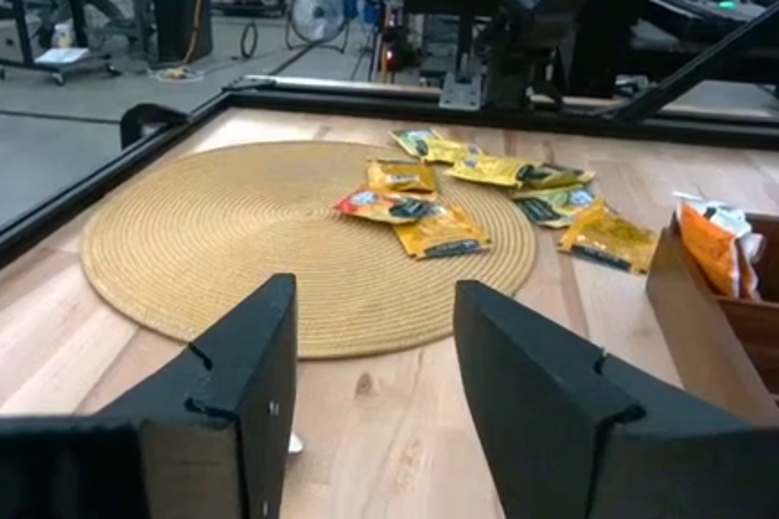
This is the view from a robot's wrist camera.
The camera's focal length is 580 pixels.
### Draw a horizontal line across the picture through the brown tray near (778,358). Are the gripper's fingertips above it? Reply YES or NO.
YES

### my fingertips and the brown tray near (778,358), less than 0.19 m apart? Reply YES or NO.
NO

